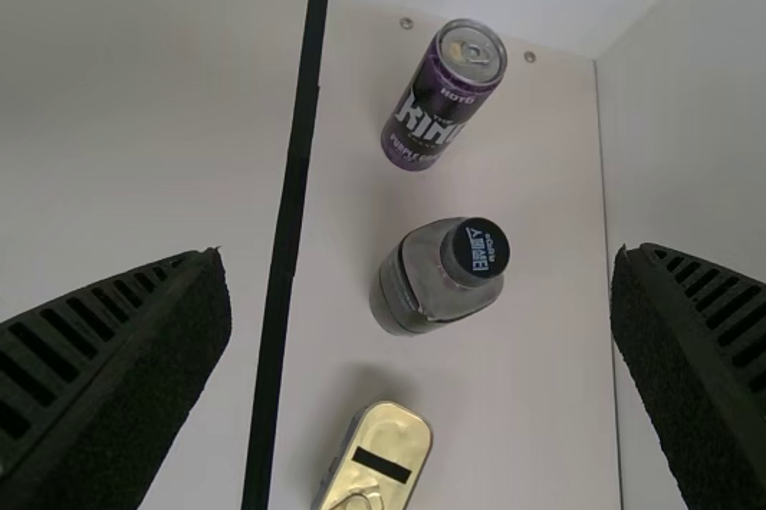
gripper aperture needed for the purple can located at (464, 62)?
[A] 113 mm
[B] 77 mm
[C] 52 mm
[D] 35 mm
C
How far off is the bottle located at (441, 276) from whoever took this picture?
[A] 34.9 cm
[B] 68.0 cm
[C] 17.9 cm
A
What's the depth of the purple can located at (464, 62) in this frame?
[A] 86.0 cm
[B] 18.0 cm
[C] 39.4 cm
C
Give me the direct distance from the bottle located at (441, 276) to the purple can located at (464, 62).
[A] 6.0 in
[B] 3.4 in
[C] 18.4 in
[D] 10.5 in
A
